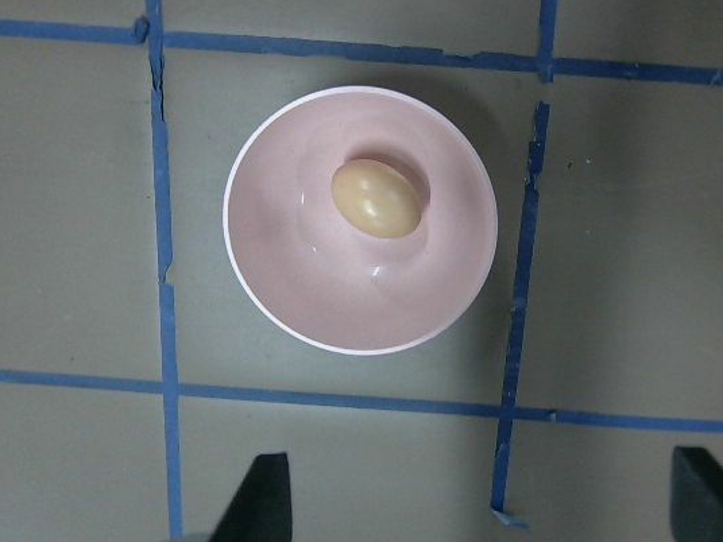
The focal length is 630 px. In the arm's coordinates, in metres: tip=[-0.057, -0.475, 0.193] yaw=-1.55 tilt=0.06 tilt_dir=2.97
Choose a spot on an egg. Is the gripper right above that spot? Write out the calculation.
Egg: at (378, 198)
Going straight down, the gripper lands at: (456, 292)
Error right in the picture ≈ -0.040 m
Error up in the picture ≈ 0.052 m
Picture right, in the arm's axes = (cos(yaw), sin(yaw)) = (cos(-1.55), sin(-1.55)) = (0.021, -1.000)
Picture up, in the arm's axes = (-sin(yaw), cos(yaw)) = (1.000, 0.021)
Move = error right * picture right + error up * picture up = -0.040 * (0.021, -1.000) + 0.052 * (1.000, 0.021) = (0.051, 0.041) m
Target = tip + move = (-0.057, -0.475) + (0.051, 0.041) = (-0.006, -0.434) m
Length of the move = sqrt(0.051^2 + 0.041^2) = 0.065 m
Lined up (within 0.02 m)? 0.065 >= 0.02, so no
